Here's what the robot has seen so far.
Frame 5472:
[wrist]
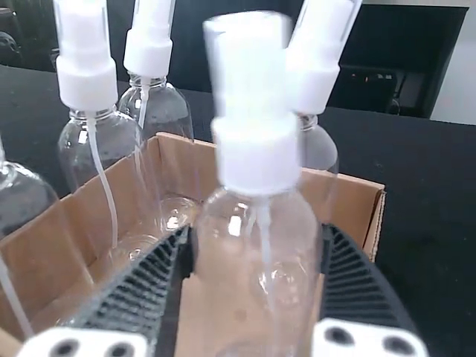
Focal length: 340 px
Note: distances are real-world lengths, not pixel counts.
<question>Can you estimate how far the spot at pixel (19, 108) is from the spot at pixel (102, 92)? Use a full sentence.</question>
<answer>The Euclidean distance from the spot at pixel (102, 92) to the spot at pixel (19, 108) measures 330 mm.</answer>
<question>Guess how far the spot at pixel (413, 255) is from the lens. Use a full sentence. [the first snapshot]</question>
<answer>By my estimate, the spot at pixel (413, 255) is 201 mm from the camera.</answer>
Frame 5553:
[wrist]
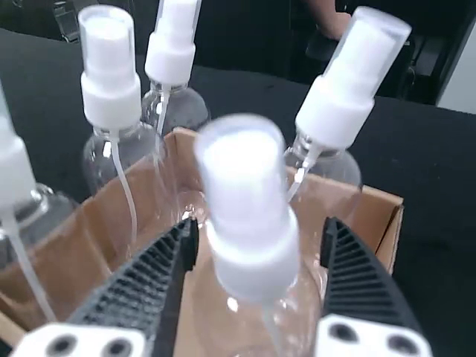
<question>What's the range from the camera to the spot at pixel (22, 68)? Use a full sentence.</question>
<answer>From where the picture was taken, the spot at pixel (22, 68) is about 434 mm away.</answer>
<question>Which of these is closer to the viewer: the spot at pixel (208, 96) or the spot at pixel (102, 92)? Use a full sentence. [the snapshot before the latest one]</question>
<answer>For the spot at pixel (208, 96) versus the spot at pixel (102, 92), closer to the camera is the spot at pixel (102, 92).</answer>
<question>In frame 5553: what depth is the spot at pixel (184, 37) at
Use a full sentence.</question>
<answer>Looking through the camera, the spot at pixel (184, 37) is about 156 mm away.</answer>
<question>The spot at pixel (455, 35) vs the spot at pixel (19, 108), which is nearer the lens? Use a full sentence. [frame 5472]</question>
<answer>The spot at pixel (455, 35) and the spot at pixel (19, 108) differ in depth, and the closer of them is the spot at pixel (19, 108).</answer>
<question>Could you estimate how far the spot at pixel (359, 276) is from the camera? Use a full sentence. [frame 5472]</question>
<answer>The depth at the spot at pixel (359, 276) is 94 mm.</answer>
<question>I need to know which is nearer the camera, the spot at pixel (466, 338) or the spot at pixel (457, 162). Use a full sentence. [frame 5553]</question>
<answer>For the spot at pixel (466, 338) versus the spot at pixel (457, 162), closer to the camera is the spot at pixel (466, 338).</answer>
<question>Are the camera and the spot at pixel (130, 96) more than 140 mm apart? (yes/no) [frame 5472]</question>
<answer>Yes</answer>
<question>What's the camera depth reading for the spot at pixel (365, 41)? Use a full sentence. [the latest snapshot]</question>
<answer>The distance from the camera to the spot at pixel (365, 41) is 105 mm.</answer>
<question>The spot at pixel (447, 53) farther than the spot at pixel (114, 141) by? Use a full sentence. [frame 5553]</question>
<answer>Compared with the spot at pixel (114, 141), the spot at pixel (447, 53) is farther from the lens by 1347 mm.</answer>
